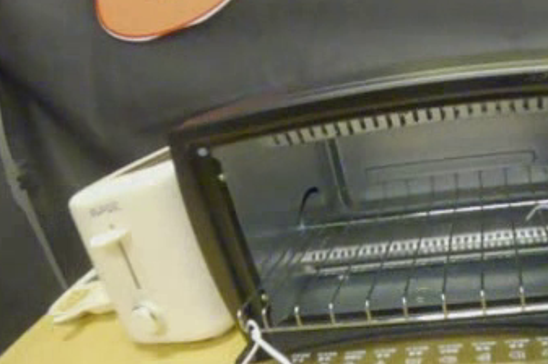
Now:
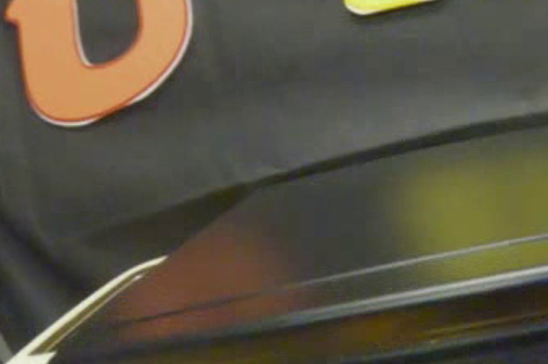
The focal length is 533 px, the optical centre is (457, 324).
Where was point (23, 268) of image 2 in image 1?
[69, 159]
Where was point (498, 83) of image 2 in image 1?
[489, 28]
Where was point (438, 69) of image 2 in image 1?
[443, 14]
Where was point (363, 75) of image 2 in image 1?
[383, 15]
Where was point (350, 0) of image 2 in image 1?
out of view
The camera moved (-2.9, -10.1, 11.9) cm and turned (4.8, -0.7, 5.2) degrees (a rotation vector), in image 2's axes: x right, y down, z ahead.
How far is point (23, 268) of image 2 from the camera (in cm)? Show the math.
Match in image 1: (69, 159)
Lens distortion: too large to triangulate
Estimated depth ≈ 55.9 cm
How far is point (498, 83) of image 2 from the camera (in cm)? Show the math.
Match in image 1: (489, 28)
Lens distortion: too large to triangulate
Estimated depth ≈ 47.4 cm
